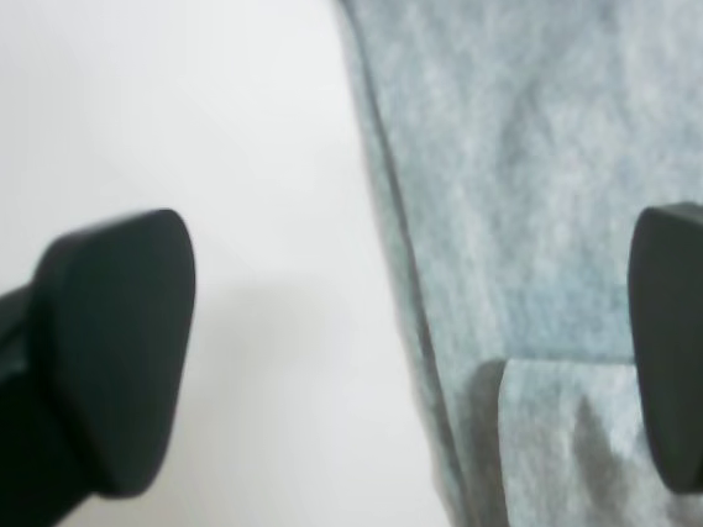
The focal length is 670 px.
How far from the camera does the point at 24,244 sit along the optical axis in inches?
11.11

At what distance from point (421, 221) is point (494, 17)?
0.068 meters

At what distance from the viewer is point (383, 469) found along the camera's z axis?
0.226 metres

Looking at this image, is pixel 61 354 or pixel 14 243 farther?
pixel 14 243

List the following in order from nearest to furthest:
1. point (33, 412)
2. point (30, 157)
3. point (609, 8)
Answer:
point (33, 412), point (609, 8), point (30, 157)

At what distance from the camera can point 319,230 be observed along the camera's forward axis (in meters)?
0.233

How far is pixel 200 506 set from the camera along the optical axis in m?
0.251

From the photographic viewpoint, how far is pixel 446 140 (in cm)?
21.6

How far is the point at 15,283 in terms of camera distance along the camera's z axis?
11.16 inches

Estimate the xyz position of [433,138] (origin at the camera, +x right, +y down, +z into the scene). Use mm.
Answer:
(27, -40, 217)

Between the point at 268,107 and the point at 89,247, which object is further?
the point at 268,107

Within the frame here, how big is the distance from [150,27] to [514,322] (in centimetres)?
17.1

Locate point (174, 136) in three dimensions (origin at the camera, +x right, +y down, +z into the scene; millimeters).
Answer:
(-63, -46, 255)

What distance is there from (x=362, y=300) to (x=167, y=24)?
12.5 centimetres

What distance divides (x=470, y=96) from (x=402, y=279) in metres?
0.063

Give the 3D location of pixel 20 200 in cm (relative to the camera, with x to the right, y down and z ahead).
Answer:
(-12.9, -2.4, 28.4)

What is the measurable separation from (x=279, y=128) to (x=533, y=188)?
9.0 cm

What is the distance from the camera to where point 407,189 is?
0.722 feet

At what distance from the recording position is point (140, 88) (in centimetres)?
26.1

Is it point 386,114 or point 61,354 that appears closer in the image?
point 61,354

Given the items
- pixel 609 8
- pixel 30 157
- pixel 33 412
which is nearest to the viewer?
pixel 33 412

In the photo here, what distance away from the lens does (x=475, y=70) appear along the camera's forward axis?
21.2cm

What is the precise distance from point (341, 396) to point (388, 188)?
7.3cm
